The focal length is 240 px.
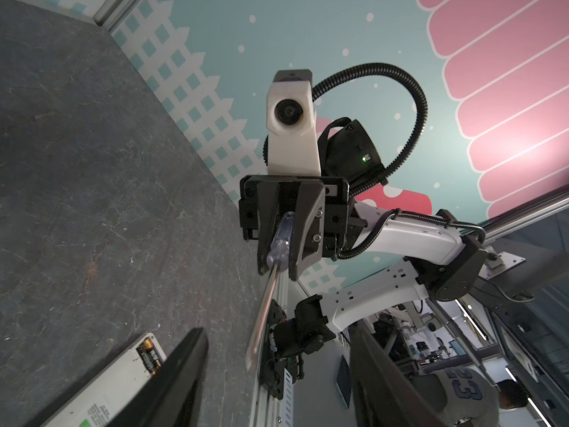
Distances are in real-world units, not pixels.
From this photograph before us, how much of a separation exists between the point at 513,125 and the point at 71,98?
96.7 cm

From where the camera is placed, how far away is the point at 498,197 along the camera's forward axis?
2.346ft

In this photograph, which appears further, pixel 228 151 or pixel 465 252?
pixel 228 151

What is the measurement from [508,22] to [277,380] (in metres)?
0.878

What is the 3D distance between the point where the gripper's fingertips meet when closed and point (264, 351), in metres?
0.474

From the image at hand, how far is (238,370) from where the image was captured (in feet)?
1.398

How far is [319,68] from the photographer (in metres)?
0.595

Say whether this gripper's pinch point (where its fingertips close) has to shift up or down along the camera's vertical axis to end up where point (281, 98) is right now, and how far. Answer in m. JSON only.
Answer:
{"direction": "up", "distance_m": 0.126}

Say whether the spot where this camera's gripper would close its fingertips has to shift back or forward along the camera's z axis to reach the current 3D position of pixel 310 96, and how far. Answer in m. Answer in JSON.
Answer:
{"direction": "forward", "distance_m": 0.075}

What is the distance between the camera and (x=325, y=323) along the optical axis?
0.488 m

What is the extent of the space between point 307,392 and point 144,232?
20.12 inches

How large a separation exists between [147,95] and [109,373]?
1.803ft

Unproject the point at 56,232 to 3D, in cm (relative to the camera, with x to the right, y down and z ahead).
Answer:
(-26.7, 2.1, 27.0)

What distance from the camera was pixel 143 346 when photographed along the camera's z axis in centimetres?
28.8

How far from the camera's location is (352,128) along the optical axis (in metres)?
0.282

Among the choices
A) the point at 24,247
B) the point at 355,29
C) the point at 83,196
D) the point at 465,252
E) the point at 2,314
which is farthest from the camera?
the point at 355,29

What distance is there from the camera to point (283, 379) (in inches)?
20.27

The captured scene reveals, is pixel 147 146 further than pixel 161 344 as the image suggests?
Yes

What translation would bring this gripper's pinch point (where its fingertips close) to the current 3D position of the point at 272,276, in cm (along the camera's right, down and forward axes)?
(-0.4, -1.1, 5.8)

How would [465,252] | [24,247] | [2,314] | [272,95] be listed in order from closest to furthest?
[272,95] < [2,314] < [24,247] < [465,252]

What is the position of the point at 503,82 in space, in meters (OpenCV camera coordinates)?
(0.528, -0.297, 0.586)

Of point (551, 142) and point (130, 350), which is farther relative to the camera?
point (551, 142)

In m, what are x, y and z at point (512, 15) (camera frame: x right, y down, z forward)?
(0.501, -0.408, 0.530)

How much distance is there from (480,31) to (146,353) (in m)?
0.861

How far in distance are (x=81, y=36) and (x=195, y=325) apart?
0.563 metres

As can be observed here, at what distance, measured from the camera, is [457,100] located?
23.99 inches

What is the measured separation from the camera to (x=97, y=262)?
29.6 cm
